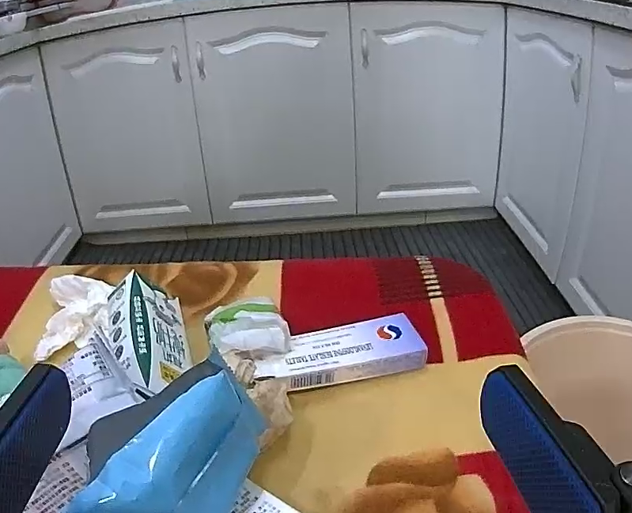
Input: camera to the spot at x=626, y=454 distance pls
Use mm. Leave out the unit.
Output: 482
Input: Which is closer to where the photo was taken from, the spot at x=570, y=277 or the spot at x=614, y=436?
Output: spot at x=614, y=436
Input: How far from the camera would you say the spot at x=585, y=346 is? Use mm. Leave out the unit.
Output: 475
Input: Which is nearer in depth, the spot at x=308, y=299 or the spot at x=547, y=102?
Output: spot at x=308, y=299
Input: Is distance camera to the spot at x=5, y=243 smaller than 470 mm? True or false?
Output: false
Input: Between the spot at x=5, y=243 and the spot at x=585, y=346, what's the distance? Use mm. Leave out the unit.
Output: 1216
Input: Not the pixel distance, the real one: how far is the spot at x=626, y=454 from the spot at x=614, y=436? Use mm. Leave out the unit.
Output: 31
